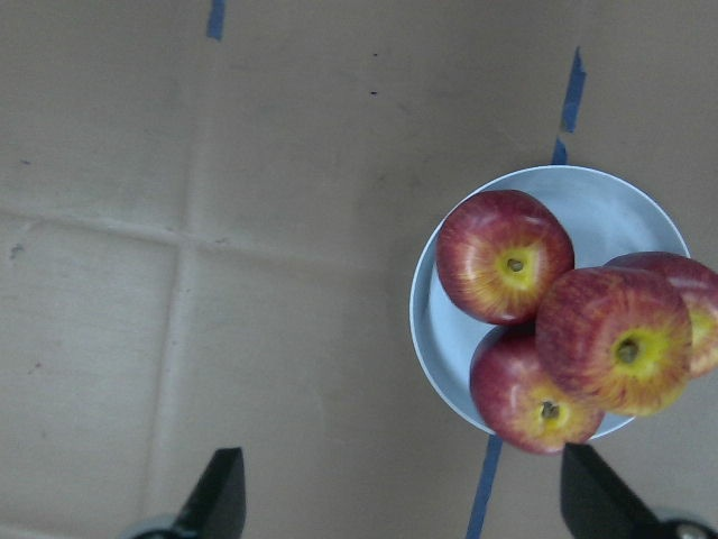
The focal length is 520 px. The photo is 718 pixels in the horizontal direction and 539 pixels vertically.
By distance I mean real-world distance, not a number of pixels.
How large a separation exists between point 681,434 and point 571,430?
13.1 cm

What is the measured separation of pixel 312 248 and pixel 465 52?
0.161 metres

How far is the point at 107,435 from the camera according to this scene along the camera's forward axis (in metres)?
0.373

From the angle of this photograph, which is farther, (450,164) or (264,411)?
(264,411)

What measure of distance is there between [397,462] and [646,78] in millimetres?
306

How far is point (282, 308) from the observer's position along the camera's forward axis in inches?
14.13

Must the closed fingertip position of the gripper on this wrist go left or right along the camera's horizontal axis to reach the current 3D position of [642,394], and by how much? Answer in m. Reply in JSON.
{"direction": "right", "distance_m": 0.114}

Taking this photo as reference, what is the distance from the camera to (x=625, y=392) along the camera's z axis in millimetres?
232

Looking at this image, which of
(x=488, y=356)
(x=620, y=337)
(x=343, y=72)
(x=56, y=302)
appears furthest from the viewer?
(x=56, y=302)

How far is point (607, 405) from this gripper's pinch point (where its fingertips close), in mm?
127

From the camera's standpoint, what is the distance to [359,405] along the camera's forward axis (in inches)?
14.42

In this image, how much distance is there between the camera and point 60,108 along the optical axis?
0.345 meters

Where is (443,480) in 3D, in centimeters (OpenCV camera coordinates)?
(5.9, 14.9, 37.1)

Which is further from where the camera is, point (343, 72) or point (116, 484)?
point (116, 484)

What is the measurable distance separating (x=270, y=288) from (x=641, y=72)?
0.918 ft

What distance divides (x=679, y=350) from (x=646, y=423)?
0.165 metres

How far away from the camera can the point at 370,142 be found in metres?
0.343

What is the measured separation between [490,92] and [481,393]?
191 mm

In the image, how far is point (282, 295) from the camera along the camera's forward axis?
1.174 ft

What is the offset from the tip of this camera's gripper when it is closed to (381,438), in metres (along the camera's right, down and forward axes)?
(0.003, 0.061, 0.208)

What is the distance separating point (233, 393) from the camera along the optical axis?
367mm

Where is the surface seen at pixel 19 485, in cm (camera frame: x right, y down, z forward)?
(-25.0, 15.7, 38.0)

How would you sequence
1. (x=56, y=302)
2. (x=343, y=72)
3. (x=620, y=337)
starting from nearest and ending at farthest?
(x=620, y=337), (x=343, y=72), (x=56, y=302)

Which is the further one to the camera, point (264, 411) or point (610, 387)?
point (264, 411)

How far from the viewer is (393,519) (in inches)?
14.82

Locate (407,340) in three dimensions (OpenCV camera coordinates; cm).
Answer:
(3.3, 4.8, 35.9)

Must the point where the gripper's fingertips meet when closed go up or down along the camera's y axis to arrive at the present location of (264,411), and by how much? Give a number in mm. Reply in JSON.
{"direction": "down", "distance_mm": 41}
